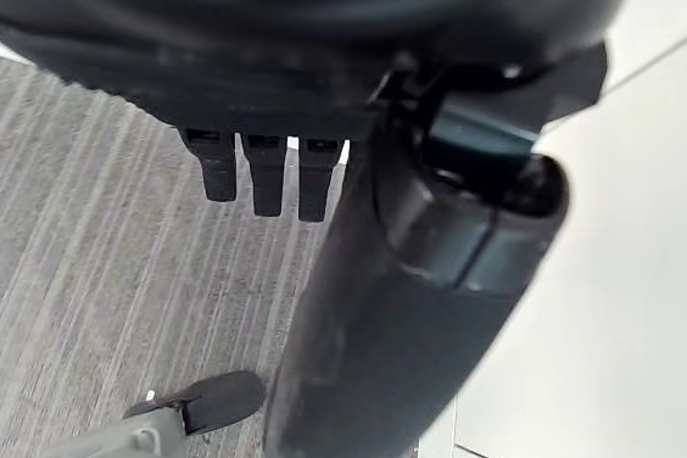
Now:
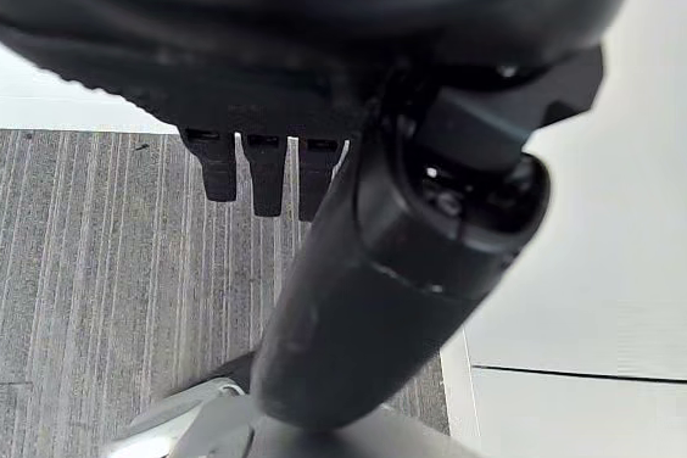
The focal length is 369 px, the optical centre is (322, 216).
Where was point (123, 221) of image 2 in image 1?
[137, 196]
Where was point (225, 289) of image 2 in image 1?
[221, 294]
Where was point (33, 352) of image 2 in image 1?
[3, 310]
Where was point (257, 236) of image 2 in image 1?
[267, 249]
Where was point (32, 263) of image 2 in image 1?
[29, 215]
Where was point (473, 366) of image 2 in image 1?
[456, 445]
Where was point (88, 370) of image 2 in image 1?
[55, 345]
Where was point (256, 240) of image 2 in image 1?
[265, 252]
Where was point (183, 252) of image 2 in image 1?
[188, 245]
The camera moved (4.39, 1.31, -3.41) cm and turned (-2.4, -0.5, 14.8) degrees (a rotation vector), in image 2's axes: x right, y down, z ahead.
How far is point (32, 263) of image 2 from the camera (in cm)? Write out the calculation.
In image 1: (29, 215)
Lens distortion: small
Corrected for the turn = (29, 215) rotated by (2.4, 0.5, -14.8) degrees = (42, 274)
Shift in y = 274 − 263 = 11 px
Pixels from centre = 274 − 216 = 58 px
Depth = (focal length × move down − pixels from centre × move ahead) / shift = (369 × 1.31 − 58 × (-3.41)) / 11 = (483.39 − (-197.78)) / 11 = 681.17 / 11 = 61.9 cm
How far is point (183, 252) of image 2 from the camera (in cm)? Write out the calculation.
In image 1: (188, 245)
Lens distortion: small
Corrected for the turn = (188, 245) rotated by (2.4, 0.5, -14.8) degrees = (202, 262)
Shift in x = 202 − 183 = 19 px
Pixels from centre = 202 − 322 = -120 px
Depth = (focal length × move right − pixels from centre × move ahead) / shift = (369 × 4.39 − (-120) × (-3.41)) / 19 = (1619.91 − 409.2) / 19 = 1210.71 / 19 = 63.7 cm
